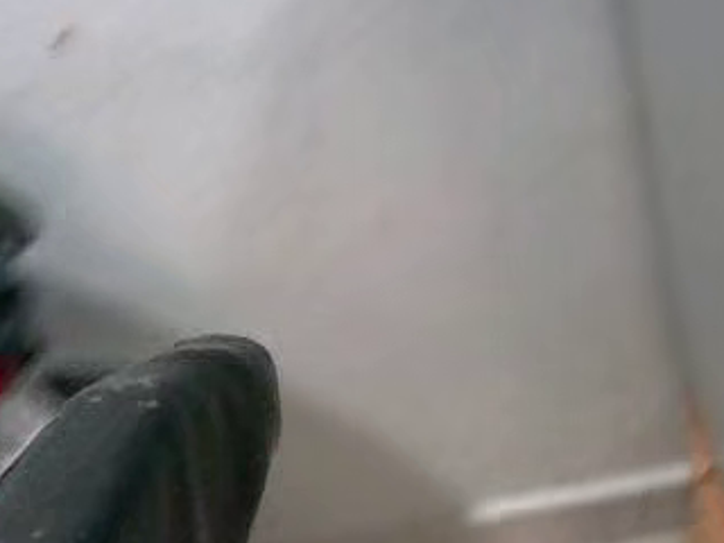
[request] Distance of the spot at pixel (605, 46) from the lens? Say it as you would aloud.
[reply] sixty-eight centimetres
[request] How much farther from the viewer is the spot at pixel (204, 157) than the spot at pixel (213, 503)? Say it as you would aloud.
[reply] sixty-eight centimetres
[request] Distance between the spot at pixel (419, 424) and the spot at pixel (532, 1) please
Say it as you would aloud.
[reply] forty-one centimetres
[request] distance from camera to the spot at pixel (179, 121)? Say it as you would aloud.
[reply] seventy-five centimetres
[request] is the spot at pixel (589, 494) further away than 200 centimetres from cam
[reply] no
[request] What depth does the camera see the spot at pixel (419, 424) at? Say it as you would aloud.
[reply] eighty-nine centimetres
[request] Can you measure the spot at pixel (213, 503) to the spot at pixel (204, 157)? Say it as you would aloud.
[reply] sixty-nine centimetres
